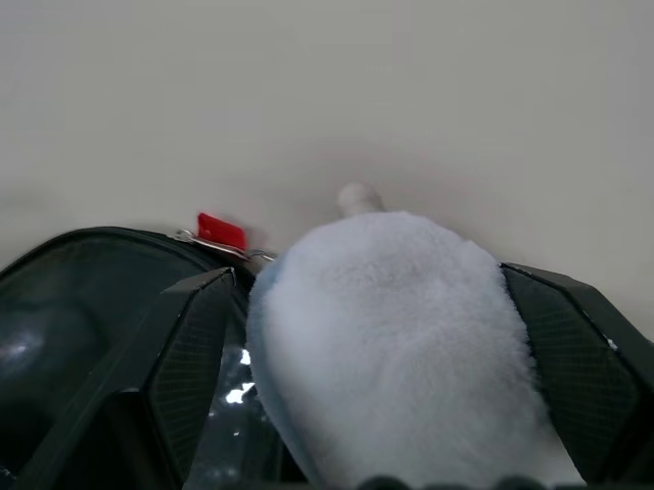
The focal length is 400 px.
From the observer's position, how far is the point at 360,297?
0.09 meters

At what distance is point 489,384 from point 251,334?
5.5 cm

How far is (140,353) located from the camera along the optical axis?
6.4cm

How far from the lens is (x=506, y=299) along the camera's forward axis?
92 mm

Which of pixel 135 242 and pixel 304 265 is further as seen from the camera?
pixel 135 242

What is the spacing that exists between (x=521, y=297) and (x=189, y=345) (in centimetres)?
7.1

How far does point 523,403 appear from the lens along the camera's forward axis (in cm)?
7.9

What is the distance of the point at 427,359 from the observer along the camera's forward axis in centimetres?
8.2

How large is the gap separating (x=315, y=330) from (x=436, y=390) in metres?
0.03

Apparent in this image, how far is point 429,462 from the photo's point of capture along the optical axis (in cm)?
7.5

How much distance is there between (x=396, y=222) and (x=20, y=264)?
17.8cm

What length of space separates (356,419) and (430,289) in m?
0.03

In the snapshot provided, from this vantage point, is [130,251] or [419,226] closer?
[419,226]

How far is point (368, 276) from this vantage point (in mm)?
94

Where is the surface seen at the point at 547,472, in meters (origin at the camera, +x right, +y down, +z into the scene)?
(0.043, 0.043, 0.076)

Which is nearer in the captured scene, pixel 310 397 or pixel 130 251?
pixel 310 397

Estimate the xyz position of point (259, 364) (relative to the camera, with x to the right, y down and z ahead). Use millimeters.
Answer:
(-15, 29, 97)

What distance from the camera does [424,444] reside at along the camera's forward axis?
76mm

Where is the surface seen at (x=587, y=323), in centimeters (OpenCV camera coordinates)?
(4.6, 1.4, 6.9)

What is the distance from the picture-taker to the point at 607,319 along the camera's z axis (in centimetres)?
6.9

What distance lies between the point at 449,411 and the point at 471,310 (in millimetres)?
22
